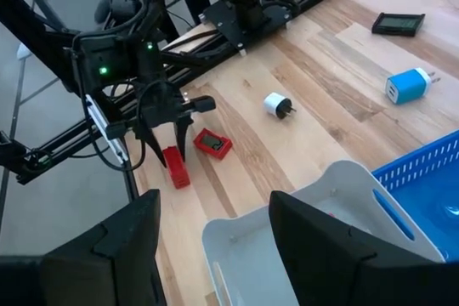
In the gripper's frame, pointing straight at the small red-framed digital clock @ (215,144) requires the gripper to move down.
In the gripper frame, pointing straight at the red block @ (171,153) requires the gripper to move down.
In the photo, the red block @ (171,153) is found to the left of the gripper.
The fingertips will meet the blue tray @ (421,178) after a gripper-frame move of 0.268 m to the right, 0.085 m down and 0.202 m forward.
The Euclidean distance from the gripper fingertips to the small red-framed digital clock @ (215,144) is 0.368 m.
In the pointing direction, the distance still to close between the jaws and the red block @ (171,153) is 0.345 m.
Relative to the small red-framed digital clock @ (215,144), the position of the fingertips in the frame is lower.
